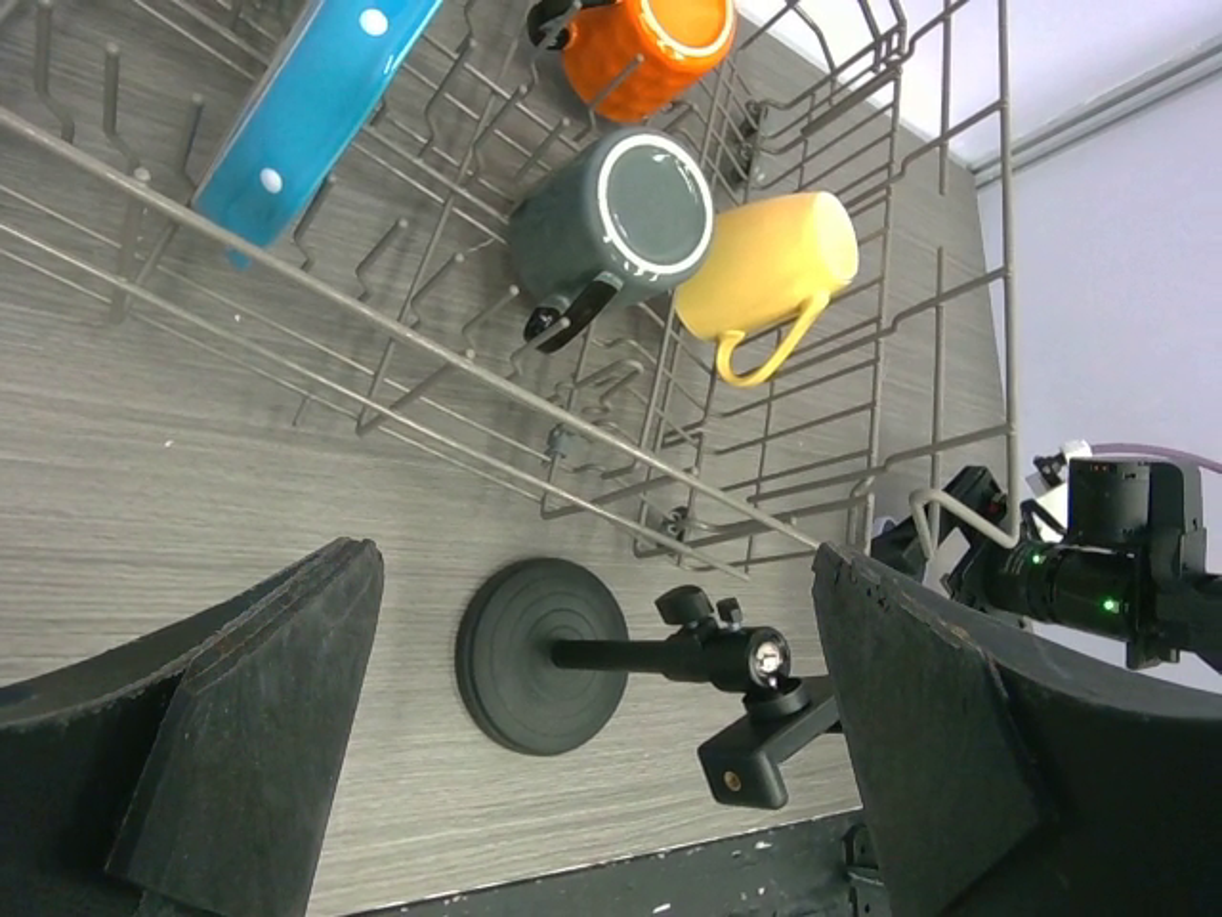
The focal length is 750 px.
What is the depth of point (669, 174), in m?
0.389
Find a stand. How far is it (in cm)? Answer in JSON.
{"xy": [545, 658], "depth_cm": 42.5}
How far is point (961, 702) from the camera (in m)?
0.088
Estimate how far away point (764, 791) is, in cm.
27.3
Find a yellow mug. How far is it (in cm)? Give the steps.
Pixel: (783, 256)
Opposite edges: (710, 338), (829, 194)
Size in the image = √((829 - 710)² + (338 - 194)²) = 187 px
True size ≈ 11.3 cm
Depth = focal length · true size / size in the image = 750 · 11.3 / 187 = 45.3 cm
